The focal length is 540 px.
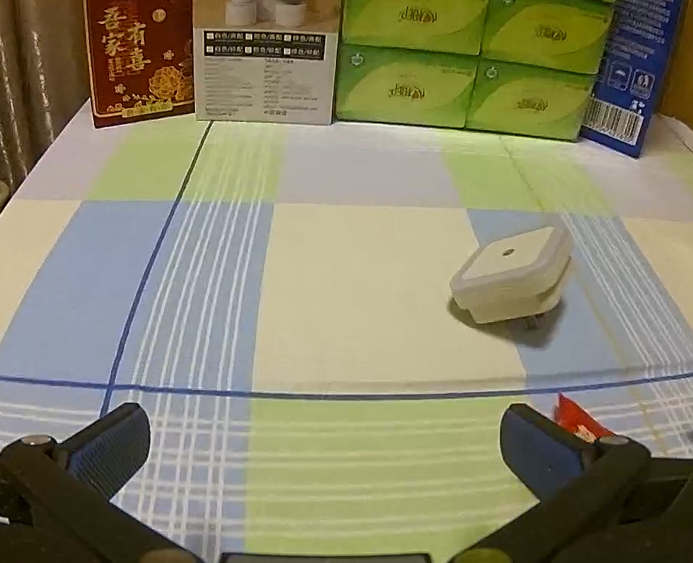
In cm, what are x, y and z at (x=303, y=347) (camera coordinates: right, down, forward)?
(-2.3, 3.5, 28.7)

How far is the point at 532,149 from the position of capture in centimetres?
51.6

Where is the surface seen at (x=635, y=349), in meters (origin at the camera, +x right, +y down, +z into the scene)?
(0.183, 0.043, 0.306)

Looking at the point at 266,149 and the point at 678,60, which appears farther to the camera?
the point at 678,60

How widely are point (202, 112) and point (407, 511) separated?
40.9 centimetres

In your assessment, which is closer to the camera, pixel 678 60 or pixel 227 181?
pixel 227 181

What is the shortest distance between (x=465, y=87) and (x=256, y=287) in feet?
1.020

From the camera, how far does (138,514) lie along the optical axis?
20.2cm

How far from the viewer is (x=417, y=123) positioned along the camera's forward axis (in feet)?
1.705

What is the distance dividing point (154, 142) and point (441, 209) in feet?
0.846

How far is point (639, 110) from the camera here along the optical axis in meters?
0.504

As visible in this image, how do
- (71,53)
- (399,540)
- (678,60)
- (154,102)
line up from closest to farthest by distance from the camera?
(399,540) → (154,102) → (678,60) → (71,53)

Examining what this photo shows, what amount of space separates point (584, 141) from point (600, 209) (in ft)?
0.512

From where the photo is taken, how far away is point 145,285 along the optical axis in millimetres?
310

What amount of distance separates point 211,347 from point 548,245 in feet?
0.628

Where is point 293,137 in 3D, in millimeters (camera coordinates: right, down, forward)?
(-48, -131, 479)

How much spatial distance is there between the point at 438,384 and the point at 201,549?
14.5cm

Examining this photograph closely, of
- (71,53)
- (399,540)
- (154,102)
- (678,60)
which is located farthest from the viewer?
(71,53)

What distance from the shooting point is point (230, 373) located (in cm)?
26.8

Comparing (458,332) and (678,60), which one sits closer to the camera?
(458,332)

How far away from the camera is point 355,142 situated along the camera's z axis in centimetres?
48.4

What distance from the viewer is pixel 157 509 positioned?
0.205 metres

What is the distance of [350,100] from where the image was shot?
1.643ft
